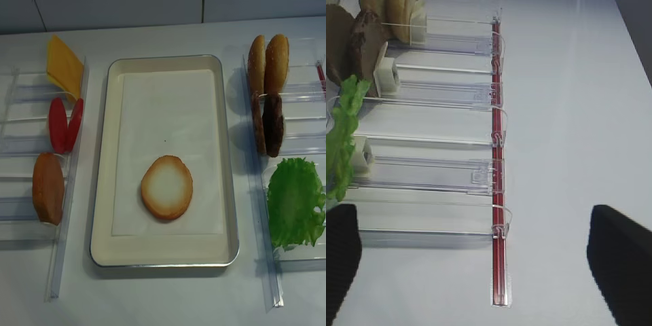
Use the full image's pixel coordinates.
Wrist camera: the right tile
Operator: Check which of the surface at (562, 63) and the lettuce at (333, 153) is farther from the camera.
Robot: surface at (562, 63)
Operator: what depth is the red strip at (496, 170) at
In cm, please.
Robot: 33.9
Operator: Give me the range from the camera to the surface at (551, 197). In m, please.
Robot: 0.327
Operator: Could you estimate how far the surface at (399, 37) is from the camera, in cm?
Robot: 41.6
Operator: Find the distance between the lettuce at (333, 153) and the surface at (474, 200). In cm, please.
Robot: 13.5
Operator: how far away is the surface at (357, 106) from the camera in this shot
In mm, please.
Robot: 232
